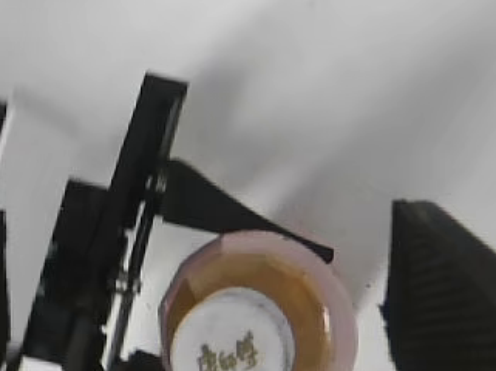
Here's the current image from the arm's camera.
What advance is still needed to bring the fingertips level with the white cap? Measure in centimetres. 4.3 centimeters
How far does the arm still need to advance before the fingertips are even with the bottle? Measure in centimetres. 4.7 centimeters
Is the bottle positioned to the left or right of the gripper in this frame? right
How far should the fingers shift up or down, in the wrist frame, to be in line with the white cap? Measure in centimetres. down by 5.7 centimeters
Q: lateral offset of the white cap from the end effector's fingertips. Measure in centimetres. right by 0.8 centimeters
